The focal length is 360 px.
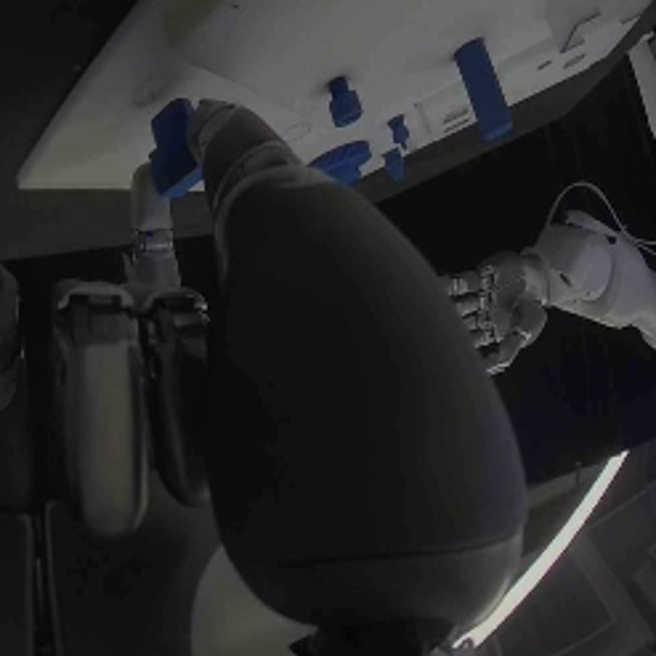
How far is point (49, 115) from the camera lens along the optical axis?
9.8cm

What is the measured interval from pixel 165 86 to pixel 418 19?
0.099 metres

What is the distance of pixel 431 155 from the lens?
1.666ft

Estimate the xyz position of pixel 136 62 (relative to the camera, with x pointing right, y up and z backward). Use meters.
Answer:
(-0.061, 0.071, -0.091)

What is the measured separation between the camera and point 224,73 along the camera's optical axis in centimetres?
9.6

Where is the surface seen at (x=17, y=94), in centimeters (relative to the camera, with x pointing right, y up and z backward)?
(-10.6, 6.3, -7.8)

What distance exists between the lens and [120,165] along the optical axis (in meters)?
0.153

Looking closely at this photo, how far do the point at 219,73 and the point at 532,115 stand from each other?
0.593 m

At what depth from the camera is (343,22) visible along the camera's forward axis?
0.322 ft

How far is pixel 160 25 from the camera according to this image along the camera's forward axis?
0.082m

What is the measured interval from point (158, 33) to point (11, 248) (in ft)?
0.707

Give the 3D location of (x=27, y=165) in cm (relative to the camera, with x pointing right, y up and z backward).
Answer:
(-13.5, 5.6, -11.4)

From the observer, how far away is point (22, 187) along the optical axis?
0.122 m

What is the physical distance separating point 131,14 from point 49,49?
0.029 metres

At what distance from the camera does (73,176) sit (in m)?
0.139

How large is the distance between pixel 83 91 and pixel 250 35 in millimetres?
64

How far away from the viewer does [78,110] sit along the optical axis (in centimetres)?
9.7
